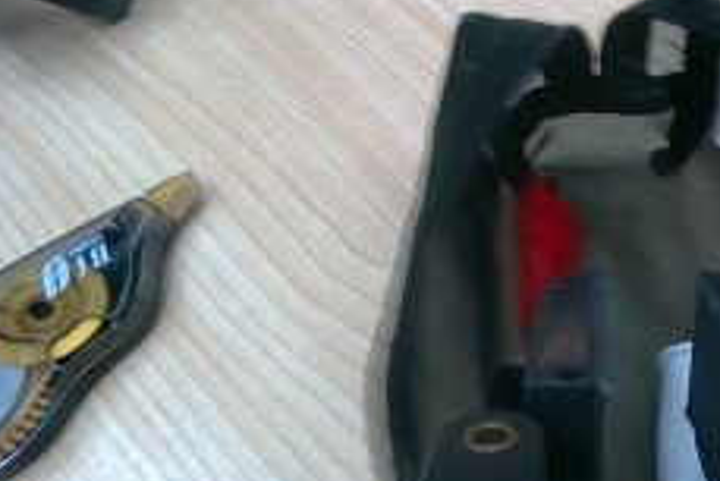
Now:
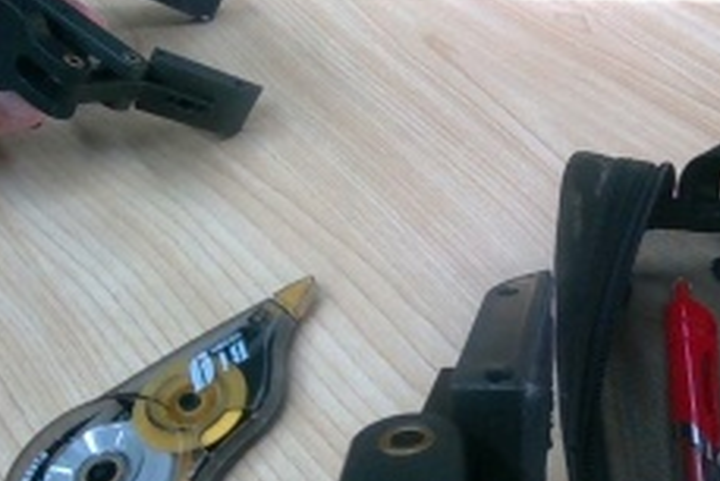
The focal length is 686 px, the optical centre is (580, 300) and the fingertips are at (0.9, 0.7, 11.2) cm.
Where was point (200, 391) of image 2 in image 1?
[53, 299]
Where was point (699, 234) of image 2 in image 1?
[631, 118]
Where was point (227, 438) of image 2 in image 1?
[82, 350]
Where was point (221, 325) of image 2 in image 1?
[81, 226]
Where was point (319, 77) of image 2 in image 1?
out of view
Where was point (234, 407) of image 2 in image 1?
[91, 315]
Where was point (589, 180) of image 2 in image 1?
[478, 45]
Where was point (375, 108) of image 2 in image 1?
out of view
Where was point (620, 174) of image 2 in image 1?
[511, 36]
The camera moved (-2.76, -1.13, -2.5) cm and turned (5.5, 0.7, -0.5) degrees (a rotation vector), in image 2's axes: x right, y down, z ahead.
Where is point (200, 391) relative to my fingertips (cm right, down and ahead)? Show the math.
Same point in image 1: (53, 299)
Lens distortion: small
Without the rotation = (53, 299) rotated by (-5.5, -0.7, 0.5) degrees = (37, 361)
Parallax in x = 37 - 200 = -163 px
Pixels from centre = 37 - 580 = -543 px
Depth = (focal length × move right - pixels from centre × move ahead) / parallax = (686 × (-2.76) - (-543) × (-2.5)) / (-163) = (-1893.36 - 1357.5) / (-163) = -3250.86 / (-163) = 19.9 cm
Right of the camera = (x - centre x) × depth / focal length = (200 - 580) × 19.9 / 686 = -11.0 cm
Down from the camera = (y - centre y) × depth / focal length = (391 - 300) × 19.9 / 686 = 2.6 cm
From the fingertips = (right, down, depth) - fingertips = (-11.0, 2.6, 19.9) - (0.9, 0.7, 11.2) = (-11.9, 1.9, 8.7) cm
If I closed now, would that point be between the fingertips? no
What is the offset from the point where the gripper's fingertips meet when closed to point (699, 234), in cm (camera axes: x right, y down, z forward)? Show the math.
Same point in image 1: (631, 118)
Lens distortion: small
Without the rotation = (631, 118) rotated by (-5.5, -0.7, 0.5) degrees = (623, 187)
Parallax in x = 623 - 699 = -76 px
Pixels from centre = 623 - 580 = 43 px
Depth = (focal length × move right - pixels from centre × move ahead) / parallax = (686 × (-2.76) - 43 × (-2.5)) / (-76) = (-1893.36 - (-107.5)) / (-76) = -1785.86 / (-76) = 23.5 cm
Right of the camera = (x - centre x) × depth / focal length = (699 - 580) × 23.5 / 686 = 4.1 cm
Down from the camera = (y - centre y) × depth / focal length = (234 - 300) × 23.5 / 686 = -2.3 cm
From the fingertips = (right, down, depth) - fingertips = (4.1, -2.3, 23.5) - (0.9, 0.7, 11.2) = (3.2, -3.0, 12.3) cm
If I closed now, would that point be between the fingertips? no
